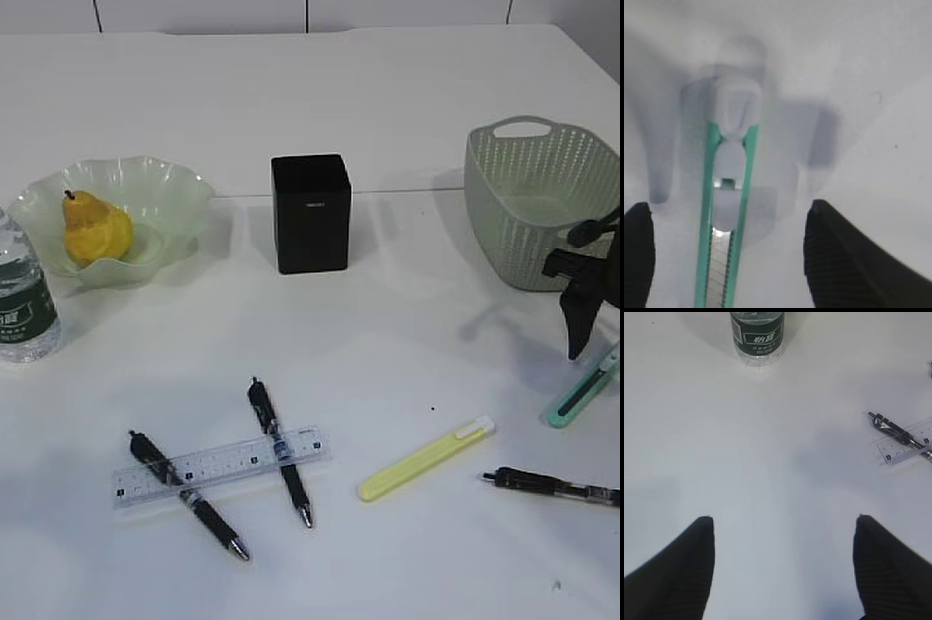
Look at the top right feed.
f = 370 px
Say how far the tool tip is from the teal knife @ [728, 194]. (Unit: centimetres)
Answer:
0.8 cm.
